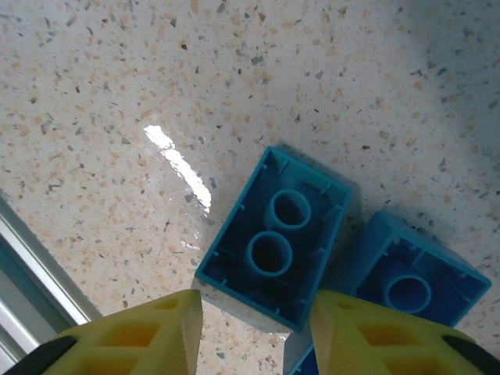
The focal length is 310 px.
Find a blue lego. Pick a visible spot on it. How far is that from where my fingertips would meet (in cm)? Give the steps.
Where the fingertips would meet: pixel (255, 304), depth ≈ 9.3 cm
Blue lego: pixel (266, 258), depth ≈ 10.8 cm
Forward = object depth - fingertip depth = 10.8 - 9.3 = 1.5 cm
Right of the fingertips ≈ 0.4 cm
Down from the fingertips ≈ -1.1 cm
Distance = √(forward² + right² + down²) = √(1.5² + 0.4² + (-1.1)²) = 1.9 cm
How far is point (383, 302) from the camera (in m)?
0.09
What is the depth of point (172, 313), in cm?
7.3
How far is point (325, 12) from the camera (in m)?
0.10
